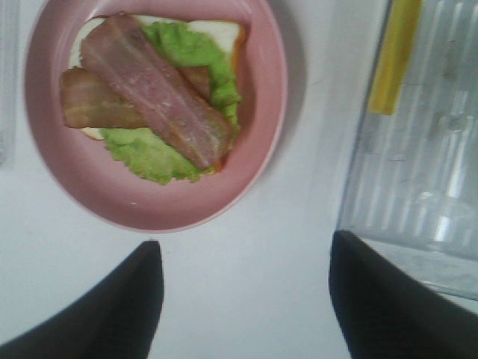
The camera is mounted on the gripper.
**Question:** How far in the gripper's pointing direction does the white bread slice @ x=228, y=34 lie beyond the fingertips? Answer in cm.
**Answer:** 17.3 cm or so.

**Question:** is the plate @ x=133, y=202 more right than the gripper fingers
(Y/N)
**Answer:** N

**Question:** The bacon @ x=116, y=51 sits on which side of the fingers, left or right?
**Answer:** Confirmed: left.

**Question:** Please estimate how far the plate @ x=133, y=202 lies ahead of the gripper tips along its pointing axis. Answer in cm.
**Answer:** 17.7 cm forward.

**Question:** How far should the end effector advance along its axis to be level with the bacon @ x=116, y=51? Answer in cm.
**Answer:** Looks like 18.0 cm.

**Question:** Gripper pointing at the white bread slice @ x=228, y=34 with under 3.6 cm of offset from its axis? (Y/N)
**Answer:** N

